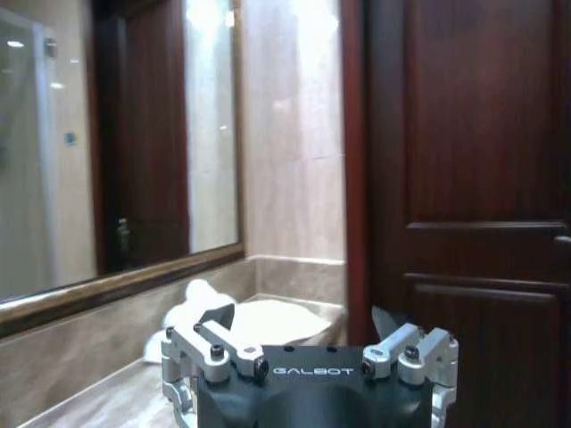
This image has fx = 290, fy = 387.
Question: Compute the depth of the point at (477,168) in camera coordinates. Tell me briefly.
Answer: Close to 94.5 cm.

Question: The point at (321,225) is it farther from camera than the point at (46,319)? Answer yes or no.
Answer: Yes

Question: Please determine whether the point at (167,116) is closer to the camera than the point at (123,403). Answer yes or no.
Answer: No

